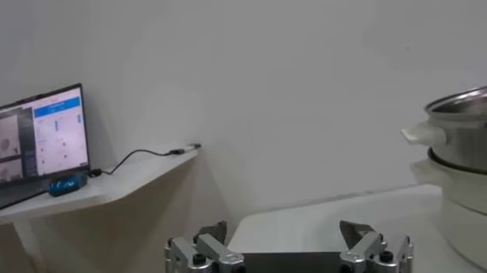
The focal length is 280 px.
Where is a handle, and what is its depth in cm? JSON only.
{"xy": [425, 134], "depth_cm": 38.6}
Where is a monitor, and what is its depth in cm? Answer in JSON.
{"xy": [39, 125], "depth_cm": 77.9}
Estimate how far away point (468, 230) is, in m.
0.375
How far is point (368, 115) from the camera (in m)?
0.675
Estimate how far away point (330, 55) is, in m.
0.658
